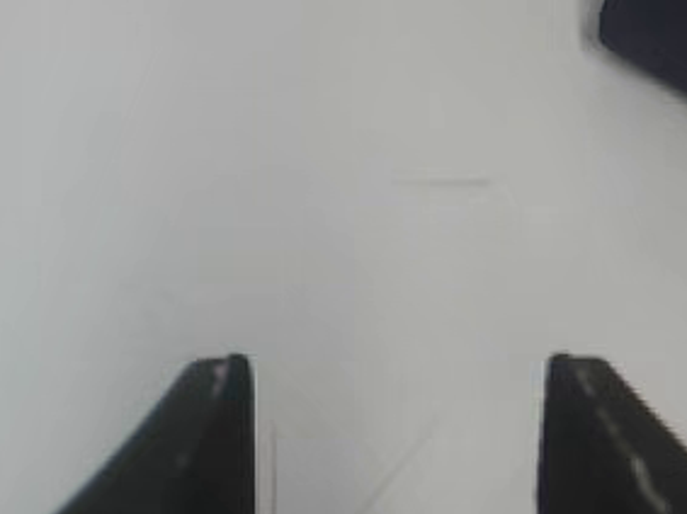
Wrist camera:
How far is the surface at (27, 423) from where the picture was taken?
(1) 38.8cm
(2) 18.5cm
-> 1
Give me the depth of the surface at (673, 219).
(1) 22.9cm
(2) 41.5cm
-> 2
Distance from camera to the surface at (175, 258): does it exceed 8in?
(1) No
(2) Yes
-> 2
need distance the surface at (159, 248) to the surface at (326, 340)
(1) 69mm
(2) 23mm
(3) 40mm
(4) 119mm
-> 1
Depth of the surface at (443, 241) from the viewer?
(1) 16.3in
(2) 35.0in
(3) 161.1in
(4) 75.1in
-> 1
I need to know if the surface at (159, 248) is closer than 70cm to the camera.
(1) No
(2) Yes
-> 2
